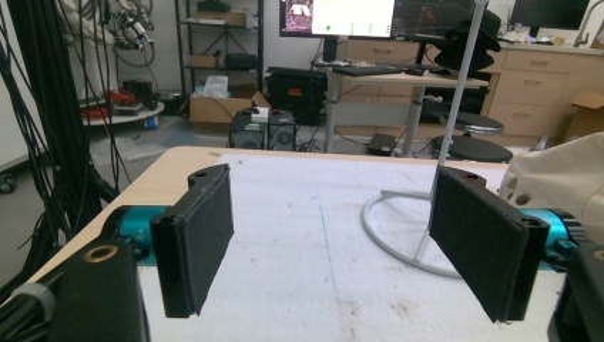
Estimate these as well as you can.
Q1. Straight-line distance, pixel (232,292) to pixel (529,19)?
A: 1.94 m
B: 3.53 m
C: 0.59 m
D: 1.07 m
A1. B

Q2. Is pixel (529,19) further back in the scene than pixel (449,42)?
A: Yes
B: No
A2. A

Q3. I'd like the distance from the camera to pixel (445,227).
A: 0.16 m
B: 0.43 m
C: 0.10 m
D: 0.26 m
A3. C

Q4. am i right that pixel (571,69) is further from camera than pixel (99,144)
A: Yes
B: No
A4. A

